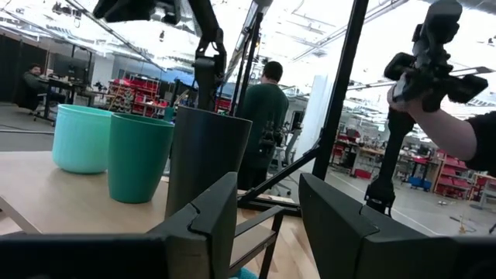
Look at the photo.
Query: What's the lateral misalignment of the green cup at 140,134 relative to the jaws? [centimeters]
Result: 13.7 to the left
Query: Find the distance between the green cup at 140,134 and the camera. [centimeters]
Result: 28.9
